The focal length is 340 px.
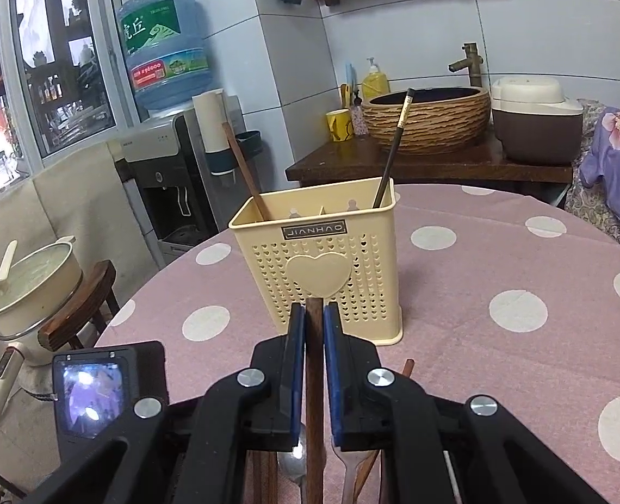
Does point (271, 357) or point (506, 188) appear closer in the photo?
point (271, 357)

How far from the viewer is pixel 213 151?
86.3 cm

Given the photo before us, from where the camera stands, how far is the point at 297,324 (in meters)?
0.106

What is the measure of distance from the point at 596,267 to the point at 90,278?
863mm

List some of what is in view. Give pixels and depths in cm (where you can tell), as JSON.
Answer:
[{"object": "wooden chopstick", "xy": [245, 173], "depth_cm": 32.4}, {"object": "brown chopstick", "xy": [314, 447]}, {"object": "cream utensil holder", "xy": [317, 271], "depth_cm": 29.1}]

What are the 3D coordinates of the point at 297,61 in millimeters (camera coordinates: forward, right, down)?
(972, -42, -624)

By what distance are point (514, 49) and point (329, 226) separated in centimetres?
107.9

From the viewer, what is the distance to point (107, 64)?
0.882 metres

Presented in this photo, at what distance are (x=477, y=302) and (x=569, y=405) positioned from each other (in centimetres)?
16.6

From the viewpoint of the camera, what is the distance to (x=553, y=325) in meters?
0.278

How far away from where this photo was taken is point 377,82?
1066 millimetres

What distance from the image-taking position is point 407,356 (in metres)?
0.308

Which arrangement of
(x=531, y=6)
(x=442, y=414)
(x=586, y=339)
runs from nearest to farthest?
(x=442, y=414), (x=586, y=339), (x=531, y=6)

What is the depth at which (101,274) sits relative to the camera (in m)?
0.584

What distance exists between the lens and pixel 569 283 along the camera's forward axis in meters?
0.315

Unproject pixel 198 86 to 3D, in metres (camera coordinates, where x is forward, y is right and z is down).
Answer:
(0.891, -0.342, -0.498)

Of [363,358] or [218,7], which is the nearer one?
[363,358]

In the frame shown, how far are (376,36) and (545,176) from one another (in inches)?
31.34
